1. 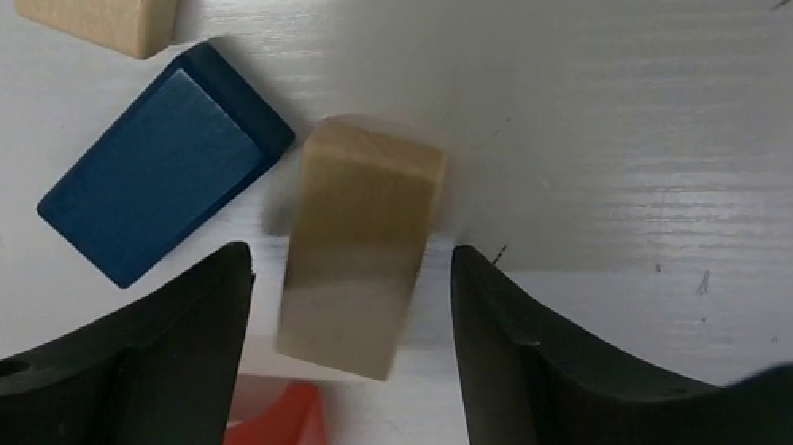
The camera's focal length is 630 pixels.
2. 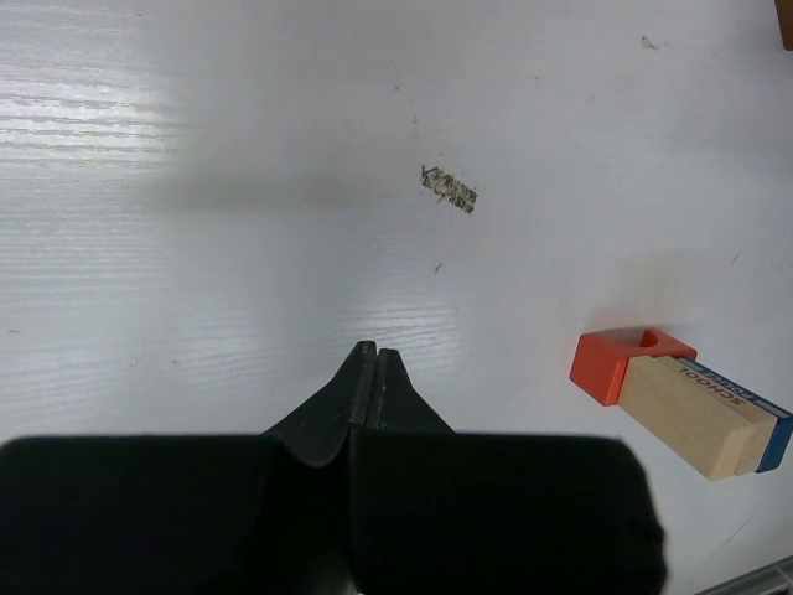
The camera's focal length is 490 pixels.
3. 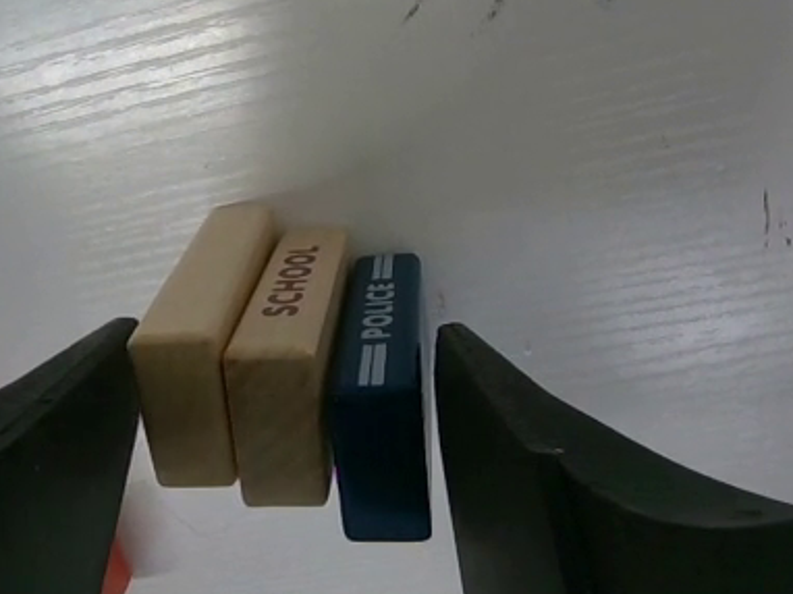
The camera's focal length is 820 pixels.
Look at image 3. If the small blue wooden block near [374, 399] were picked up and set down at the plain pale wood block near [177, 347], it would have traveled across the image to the left.
